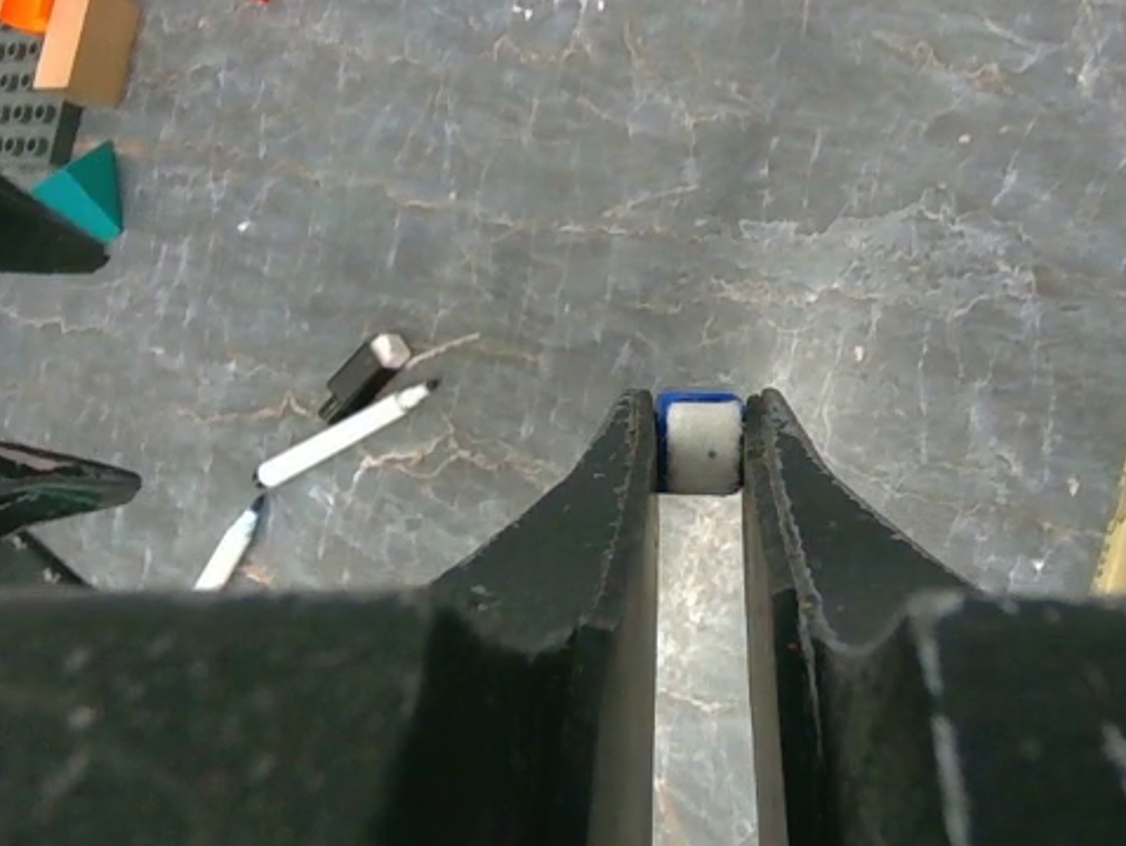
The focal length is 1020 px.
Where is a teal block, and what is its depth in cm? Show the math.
Location: (85, 192)
Edge pixels: (69, 163), (117, 235)
Span in the image = sqrt((117 - 69)^2 + (235 - 163)^2) = 87 px
Physical span: about 3.6 cm
Depth = focal length * physical span / span in the image = 1020 * 3.6 / 87 = 42.2 cm
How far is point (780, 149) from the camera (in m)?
0.34
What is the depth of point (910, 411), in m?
0.31
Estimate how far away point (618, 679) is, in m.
0.07
